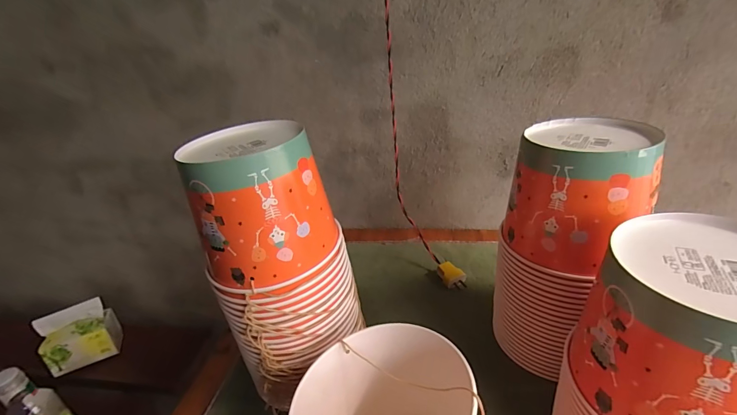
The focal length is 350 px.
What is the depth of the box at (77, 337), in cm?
84.3
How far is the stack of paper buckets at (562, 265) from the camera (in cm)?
43.5
